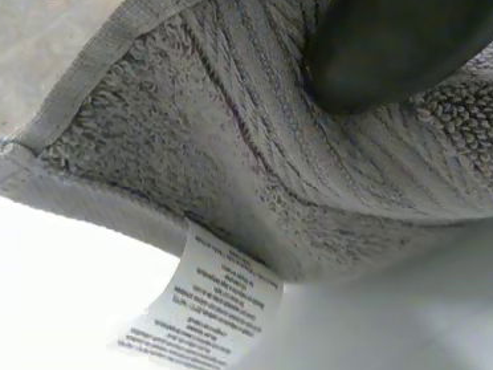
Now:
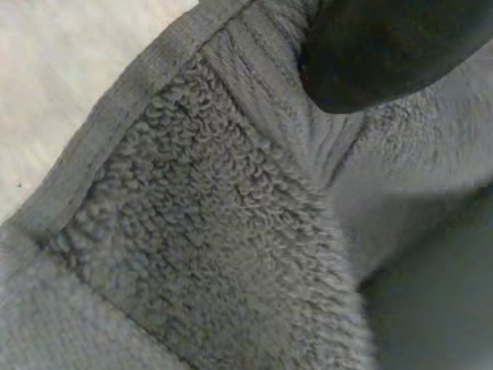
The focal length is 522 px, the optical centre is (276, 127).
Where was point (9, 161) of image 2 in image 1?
out of view
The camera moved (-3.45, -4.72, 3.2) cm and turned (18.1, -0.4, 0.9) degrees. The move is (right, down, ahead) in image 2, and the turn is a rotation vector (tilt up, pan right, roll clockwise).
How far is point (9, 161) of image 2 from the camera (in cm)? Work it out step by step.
Match in image 1: out of view, so can't triangulate
Depth ≈ 55.7 cm
